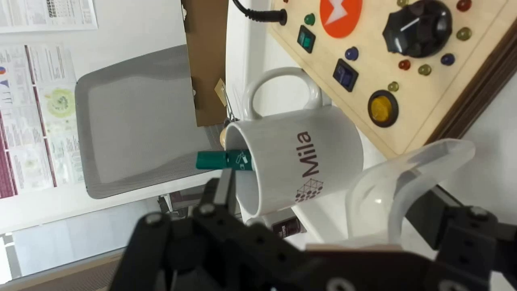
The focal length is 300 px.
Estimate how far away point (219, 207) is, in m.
0.117
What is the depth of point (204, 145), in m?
1.002
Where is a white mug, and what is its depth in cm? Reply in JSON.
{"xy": [302, 142], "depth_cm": 23.8}
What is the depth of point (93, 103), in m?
1.009
